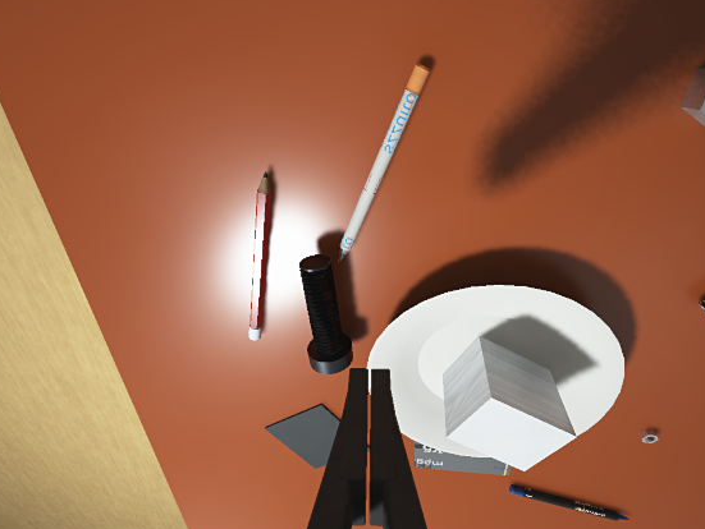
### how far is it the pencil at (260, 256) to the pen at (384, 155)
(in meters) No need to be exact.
0.10

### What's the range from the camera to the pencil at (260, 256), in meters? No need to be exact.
0.22

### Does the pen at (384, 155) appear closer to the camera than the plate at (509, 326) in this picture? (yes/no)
yes

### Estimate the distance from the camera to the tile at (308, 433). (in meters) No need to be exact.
0.32

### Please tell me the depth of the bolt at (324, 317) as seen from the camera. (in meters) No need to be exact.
0.22

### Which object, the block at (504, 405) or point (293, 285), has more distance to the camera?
point (293, 285)

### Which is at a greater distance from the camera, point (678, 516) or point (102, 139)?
point (678, 516)

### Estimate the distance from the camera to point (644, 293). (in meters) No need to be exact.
0.20

